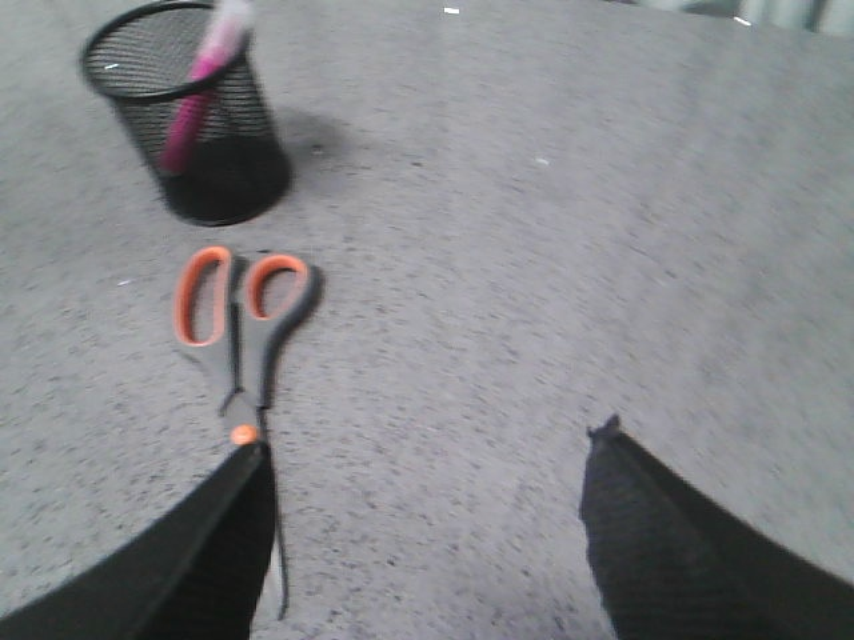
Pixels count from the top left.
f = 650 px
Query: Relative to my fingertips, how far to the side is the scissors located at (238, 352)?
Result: 9.6 centimetres to the left, approximately.
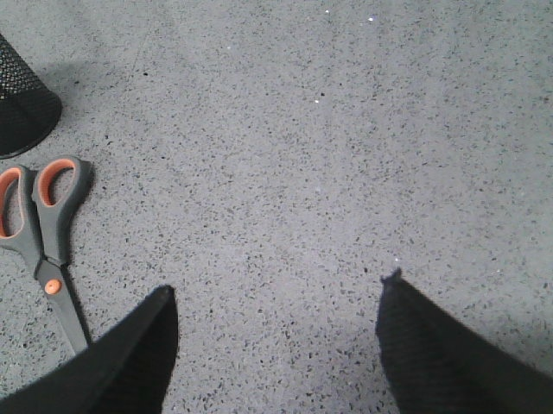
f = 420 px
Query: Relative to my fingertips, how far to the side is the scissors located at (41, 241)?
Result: 16.6 centimetres to the left, approximately.
